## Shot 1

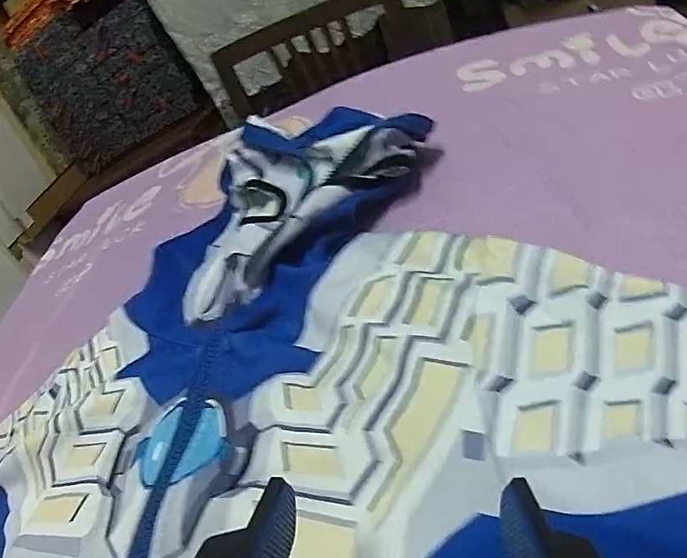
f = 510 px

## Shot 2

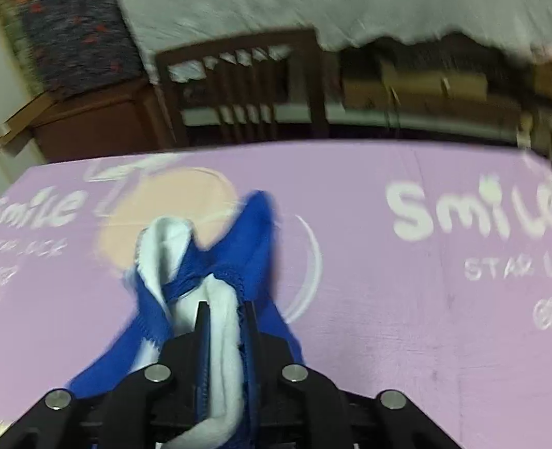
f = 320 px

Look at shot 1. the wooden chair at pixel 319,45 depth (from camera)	94.5 cm
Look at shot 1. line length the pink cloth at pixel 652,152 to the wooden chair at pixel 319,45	81.7 cm
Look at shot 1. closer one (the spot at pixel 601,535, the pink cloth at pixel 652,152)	The spot at pixel 601,535
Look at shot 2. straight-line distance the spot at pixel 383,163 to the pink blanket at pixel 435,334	19.1 cm
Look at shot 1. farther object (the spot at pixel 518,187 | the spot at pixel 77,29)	The spot at pixel 77,29
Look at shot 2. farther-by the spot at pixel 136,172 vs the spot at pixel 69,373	18.1 cm
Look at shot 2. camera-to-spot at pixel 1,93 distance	89.9 cm
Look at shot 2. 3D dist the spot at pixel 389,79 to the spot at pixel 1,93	147.2 cm
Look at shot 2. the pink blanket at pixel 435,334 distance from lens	19.9 cm
